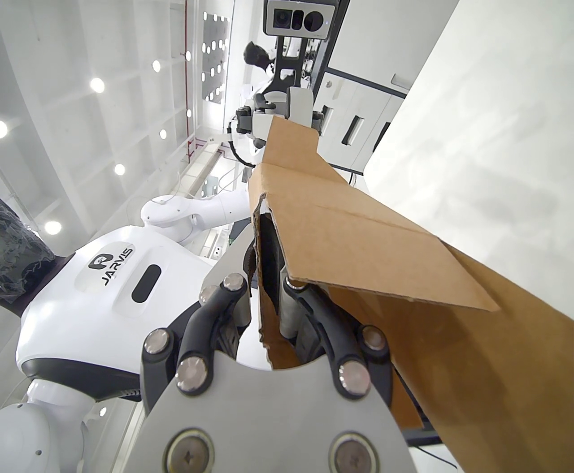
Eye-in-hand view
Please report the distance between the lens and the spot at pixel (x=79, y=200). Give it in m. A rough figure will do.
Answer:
Looks like 3.38 m.
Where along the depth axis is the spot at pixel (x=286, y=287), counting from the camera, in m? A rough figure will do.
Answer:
Close to 0.08 m.
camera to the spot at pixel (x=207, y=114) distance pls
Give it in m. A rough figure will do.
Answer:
I'd estimate 6.19 m.
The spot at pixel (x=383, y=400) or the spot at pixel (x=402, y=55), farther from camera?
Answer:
The spot at pixel (x=402, y=55) is further.
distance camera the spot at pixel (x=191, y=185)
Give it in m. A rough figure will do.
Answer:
Somewhere near 5.62 m.
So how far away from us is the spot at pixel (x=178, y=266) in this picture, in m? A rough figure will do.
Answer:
I'd estimate 0.39 m.
